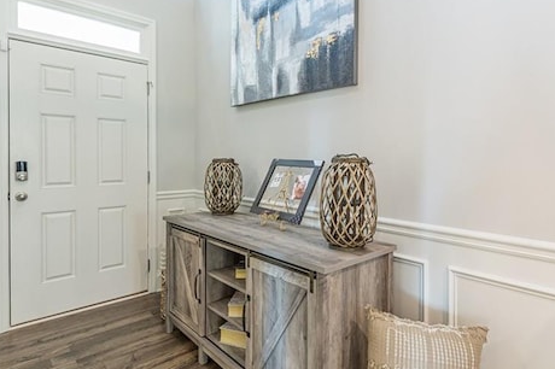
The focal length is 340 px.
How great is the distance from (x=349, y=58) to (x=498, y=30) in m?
0.74

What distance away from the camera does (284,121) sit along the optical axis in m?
2.32

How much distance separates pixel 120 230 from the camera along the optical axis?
3.12 metres

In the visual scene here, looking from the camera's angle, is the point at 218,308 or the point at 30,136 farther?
the point at 30,136

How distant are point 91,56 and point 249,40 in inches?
52.1

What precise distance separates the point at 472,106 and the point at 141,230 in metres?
2.88

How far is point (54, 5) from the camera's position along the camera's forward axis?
2736 millimetres

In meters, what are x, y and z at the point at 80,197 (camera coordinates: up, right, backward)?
(-0.09, -1.55, -2.92)

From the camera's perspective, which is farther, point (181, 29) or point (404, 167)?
point (181, 29)

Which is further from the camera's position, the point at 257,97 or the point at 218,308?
the point at 257,97

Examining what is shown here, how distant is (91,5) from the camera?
283 centimetres

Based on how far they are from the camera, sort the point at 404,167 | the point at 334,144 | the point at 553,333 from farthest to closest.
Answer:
the point at 334,144
the point at 404,167
the point at 553,333

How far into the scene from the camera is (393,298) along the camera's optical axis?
5.49ft

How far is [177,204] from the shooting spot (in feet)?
11.2

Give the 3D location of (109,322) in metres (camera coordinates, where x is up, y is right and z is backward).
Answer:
(-1.01, -1.22, -2.74)

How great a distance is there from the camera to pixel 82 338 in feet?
8.28

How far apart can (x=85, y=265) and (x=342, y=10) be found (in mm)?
2755

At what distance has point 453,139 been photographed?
1390 mm

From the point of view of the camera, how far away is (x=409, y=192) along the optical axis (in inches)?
62.3

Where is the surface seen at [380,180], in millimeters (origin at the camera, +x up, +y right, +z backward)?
(24, 542, -1708)

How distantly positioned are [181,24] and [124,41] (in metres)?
0.54

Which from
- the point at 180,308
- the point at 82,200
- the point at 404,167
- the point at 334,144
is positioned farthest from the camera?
the point at 82,200

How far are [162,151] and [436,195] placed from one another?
2.57 metres
